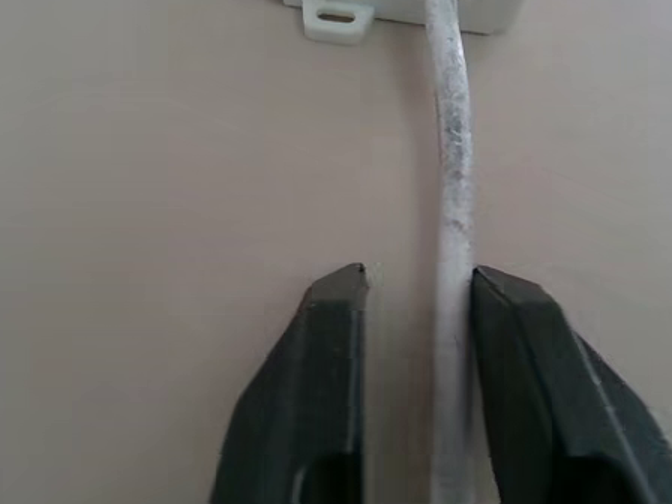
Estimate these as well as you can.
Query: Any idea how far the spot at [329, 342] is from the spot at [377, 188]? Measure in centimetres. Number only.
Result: 4.6
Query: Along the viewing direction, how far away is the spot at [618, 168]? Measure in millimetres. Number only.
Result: 113
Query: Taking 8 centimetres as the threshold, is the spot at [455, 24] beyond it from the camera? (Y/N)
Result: Y
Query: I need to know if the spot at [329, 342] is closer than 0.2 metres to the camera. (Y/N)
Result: Y
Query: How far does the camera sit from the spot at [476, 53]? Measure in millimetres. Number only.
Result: 122
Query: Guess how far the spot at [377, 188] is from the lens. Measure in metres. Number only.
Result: 0.110
